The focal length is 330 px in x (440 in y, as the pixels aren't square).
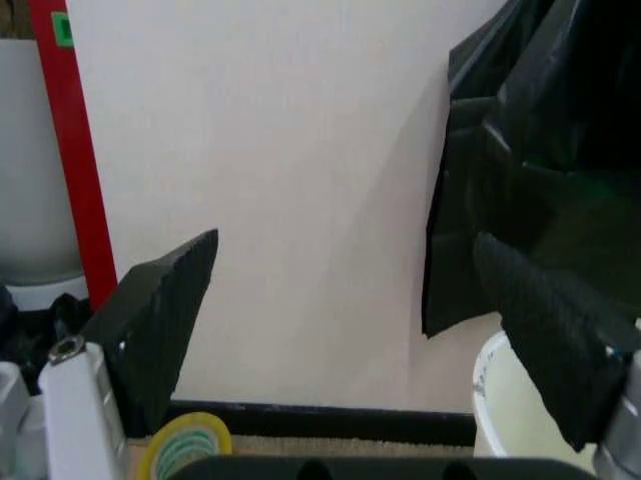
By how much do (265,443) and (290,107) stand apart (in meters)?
0.428

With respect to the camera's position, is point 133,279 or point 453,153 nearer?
point 133,279

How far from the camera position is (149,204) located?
1.523ft

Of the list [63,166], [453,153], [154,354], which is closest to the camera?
[154,354]

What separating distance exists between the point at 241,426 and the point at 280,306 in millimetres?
197

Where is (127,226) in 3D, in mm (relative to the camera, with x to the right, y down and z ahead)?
(-291, -20, 476)

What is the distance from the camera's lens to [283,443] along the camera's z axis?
0.566 metres

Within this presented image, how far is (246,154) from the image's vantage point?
1.443ft

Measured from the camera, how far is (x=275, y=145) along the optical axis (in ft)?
1.428

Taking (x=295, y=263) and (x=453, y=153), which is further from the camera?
(x=295, y=263)

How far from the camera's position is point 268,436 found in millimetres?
573

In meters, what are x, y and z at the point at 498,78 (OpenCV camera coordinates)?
(0.199, -0.141, 0.363)

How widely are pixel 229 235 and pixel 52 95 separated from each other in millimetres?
404

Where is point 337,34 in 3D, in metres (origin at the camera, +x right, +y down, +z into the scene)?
(0.018, -0.193, 0.393)

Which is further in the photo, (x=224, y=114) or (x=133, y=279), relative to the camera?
(x=224, y=114)

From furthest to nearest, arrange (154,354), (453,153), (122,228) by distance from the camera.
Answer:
(122,228)
(453,153)
(154,354)

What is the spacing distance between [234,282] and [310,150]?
194mm

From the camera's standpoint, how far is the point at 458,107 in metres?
0.356

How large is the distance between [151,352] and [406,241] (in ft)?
1.390

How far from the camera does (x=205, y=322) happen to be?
0.520 meters

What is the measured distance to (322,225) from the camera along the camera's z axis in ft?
1.531

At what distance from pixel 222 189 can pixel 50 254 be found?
53.7cm

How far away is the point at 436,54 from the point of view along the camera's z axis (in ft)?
1.300
